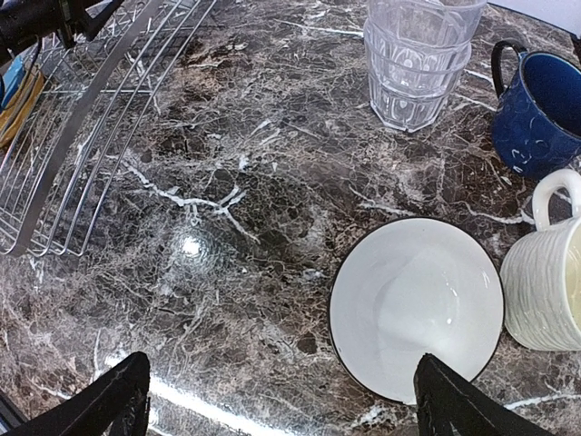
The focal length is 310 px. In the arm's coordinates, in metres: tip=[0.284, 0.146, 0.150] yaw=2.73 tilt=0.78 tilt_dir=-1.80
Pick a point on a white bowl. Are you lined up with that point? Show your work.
White bowl: at (418, 309)
Going straight down, the gripper lands at: (316, 342)
Gap right in the picture ≈ 0.070 m
Gap up in the picture ≈ 0.021 m
Picture right, in the arm's axes = (cos(yaw), sin(yaw)) = (cos(2.73), sin(2.73)) = (-0.916, 0.400)
Picture up, in the arm's axes = (-sin(yaw), cos(yaw)) = (-0.400, -0.916)
Move = gap right · picture right + gap up · picture up = 0.070 · (-0.916, 0.400) + 0.021 · (-0.400, -0.916) = (-0.073, 0.009) m
New position = tip + move = (0.284, 0.146) + (-0.073, 0.009) = (0.211, 0.155) m
Distance to move = √((-0.073)² + 0.009²) = 0.074 m
Lined up (within 0.02 m)? 0.074 ≥ 0.02, so no
